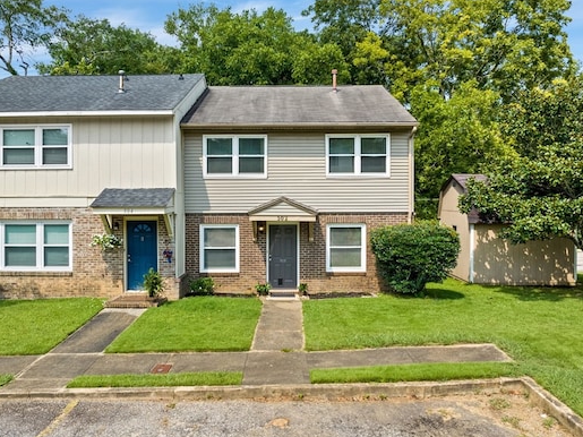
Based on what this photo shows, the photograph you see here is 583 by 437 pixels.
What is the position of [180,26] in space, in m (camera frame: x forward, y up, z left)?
(35.86, 17.09, 9.90)

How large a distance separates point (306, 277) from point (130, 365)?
21.9ft

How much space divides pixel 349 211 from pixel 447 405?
7712 mm

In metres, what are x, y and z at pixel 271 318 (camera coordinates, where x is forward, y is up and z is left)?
(10.31, -2.52, 0.52)

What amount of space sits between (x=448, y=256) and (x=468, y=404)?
6221 mm

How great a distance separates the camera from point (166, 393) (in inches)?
247

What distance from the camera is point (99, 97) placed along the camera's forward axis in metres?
12.9

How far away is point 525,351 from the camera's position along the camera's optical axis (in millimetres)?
7863

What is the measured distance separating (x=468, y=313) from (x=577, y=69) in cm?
2625

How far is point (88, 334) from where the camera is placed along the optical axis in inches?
359

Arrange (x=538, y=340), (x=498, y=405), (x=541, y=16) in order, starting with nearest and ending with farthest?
1. (x=498, y=405)
2. (x=538, y=340)
3. (x=541, y=16)

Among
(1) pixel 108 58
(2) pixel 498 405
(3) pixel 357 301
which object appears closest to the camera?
(2) pixel 498 405

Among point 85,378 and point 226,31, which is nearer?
point 85,378

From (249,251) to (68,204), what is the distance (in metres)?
5.60

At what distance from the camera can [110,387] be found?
644 centimetres

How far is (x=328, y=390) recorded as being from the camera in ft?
20.8

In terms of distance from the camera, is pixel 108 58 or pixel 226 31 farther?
pixel 108 58

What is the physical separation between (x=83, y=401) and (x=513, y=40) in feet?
96.5

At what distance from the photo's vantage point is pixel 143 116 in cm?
1177

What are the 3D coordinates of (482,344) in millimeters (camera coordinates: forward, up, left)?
(8250, -2518, -3815)

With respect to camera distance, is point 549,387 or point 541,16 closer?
point 549,387

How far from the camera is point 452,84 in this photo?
27911 mm

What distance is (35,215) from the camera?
1200 centimetres
